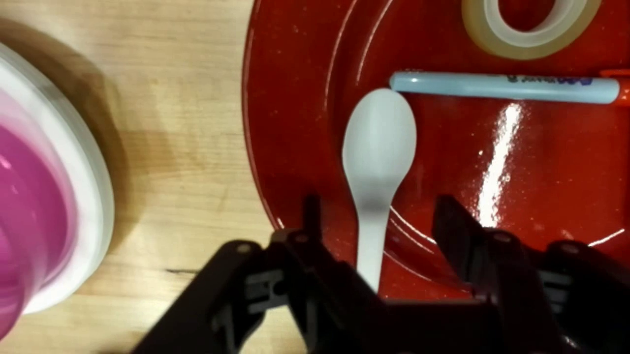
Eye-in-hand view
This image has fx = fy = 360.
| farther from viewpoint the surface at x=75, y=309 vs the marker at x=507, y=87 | the surface at x=75, y=309 |
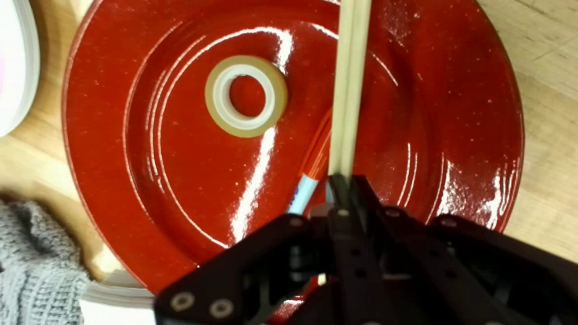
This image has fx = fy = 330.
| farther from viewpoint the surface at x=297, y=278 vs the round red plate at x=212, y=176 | the round red plate at x=212, y=176 |
